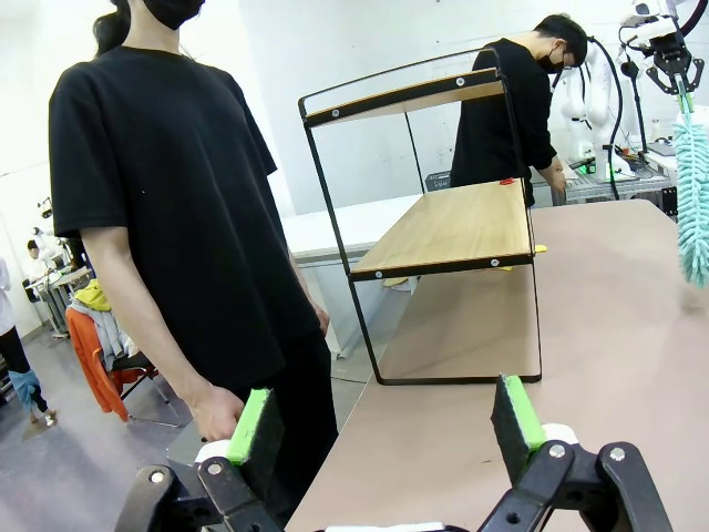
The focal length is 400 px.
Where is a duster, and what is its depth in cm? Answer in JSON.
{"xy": [694, 187], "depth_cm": 42.0}
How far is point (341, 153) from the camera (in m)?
2.525
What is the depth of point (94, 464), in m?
1.726
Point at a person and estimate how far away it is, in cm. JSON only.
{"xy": [167, 167], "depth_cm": 53.7}
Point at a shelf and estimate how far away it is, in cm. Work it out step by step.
Pixel: (454, 226)
Opposite edges: (380, 238), (529, 220)
Apparent size = sqrt((529 - 380)**2 + (238 - 220)**2) = 150 px
Physical size ~ 19.9 cm
Depth = focal length * physical size / apparent size = 400 * 19.9 / 150 = 53.1 cm
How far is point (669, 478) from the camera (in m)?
0.236
